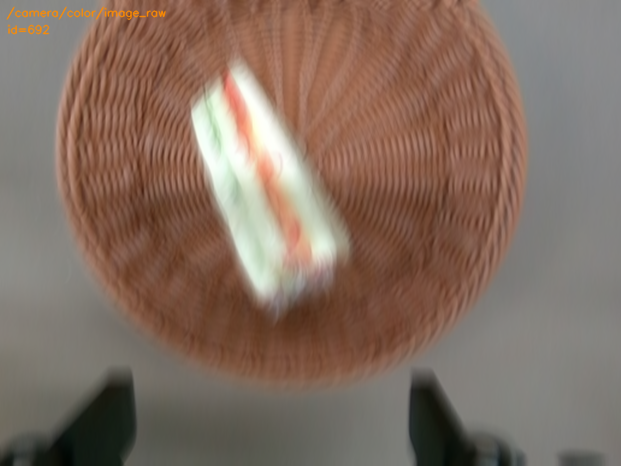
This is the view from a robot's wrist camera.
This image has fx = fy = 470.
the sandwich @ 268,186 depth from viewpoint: 9.7 inches
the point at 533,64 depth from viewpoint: 12.8 inches
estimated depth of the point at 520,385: 15.4 inches
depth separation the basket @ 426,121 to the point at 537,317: 2.1 inches
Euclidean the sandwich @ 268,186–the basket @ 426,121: 5.4 inches
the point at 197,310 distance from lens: 13.4 inches
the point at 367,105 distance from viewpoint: 12.5 inches
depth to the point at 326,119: 12.6 inches
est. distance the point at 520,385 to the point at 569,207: 6.1 inches
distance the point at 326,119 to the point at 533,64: 5.9 inches
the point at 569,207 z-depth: 13.9 inches
